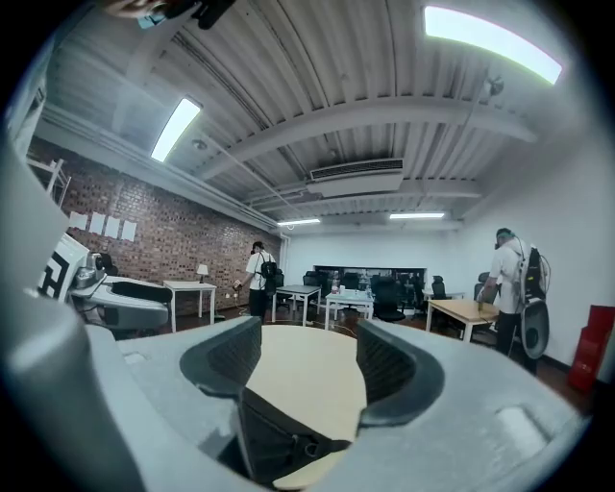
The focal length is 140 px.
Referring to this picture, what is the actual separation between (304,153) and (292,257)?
3.697 metres

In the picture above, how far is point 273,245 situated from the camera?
5.033 meters

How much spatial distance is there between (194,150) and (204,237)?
1744mm

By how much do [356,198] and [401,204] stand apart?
1595 mm

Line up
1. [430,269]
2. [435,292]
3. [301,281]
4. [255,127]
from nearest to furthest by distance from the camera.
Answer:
[255,127], [435,292], [430,269], [301,281]

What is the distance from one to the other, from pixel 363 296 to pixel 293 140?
8.621ft

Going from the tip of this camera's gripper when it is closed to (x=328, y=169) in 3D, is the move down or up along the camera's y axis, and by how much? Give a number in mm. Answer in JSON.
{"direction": "up", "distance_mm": 1258}

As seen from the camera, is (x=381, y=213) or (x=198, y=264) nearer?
(x=198, y=264)

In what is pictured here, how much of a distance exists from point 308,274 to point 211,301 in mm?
2935

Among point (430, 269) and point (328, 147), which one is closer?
point (328, 147)

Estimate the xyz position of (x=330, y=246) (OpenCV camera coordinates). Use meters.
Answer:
(0.679, -0.005, 4.756)

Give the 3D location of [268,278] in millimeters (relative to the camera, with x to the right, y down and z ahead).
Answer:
(-709, 546, 2416)

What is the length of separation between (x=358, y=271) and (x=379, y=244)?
103.1cm

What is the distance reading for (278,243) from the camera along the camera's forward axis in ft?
17.404

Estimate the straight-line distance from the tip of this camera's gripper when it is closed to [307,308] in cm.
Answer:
432.2

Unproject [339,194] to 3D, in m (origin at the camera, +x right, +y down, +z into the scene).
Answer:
(0.583, -1.011, 2.683)

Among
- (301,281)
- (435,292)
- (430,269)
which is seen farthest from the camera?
(301,281)

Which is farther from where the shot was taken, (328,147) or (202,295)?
(202,295)

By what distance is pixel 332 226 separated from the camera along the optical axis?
4.285m

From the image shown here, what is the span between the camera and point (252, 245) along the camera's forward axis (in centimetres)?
407.4

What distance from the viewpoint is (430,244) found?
3.515 metres

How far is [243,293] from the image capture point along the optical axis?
369.7cm

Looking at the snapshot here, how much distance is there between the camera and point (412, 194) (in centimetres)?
237.7

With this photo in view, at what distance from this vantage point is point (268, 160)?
7.340 ft

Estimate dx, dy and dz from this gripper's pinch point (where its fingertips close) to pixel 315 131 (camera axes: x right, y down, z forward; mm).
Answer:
(74, -1335, 1247)

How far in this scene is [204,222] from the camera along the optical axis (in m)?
2.703

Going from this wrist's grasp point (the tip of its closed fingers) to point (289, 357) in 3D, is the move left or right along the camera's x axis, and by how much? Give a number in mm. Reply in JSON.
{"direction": "left", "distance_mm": 95}
